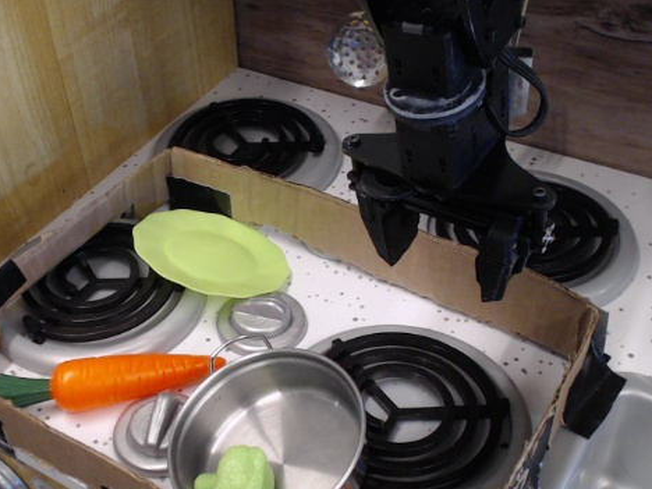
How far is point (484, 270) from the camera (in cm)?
38.1
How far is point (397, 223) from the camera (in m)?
0.42
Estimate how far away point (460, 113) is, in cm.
32.5
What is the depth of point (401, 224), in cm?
42.1
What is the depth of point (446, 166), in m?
0.35
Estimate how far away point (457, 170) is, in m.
0.35
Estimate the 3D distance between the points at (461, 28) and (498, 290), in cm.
12.6
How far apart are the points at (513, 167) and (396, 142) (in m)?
0.06
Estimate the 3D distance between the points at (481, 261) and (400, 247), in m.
0.06
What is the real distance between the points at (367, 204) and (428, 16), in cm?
10.9
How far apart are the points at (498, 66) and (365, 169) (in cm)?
7.8
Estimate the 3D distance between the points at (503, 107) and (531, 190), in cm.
4.0
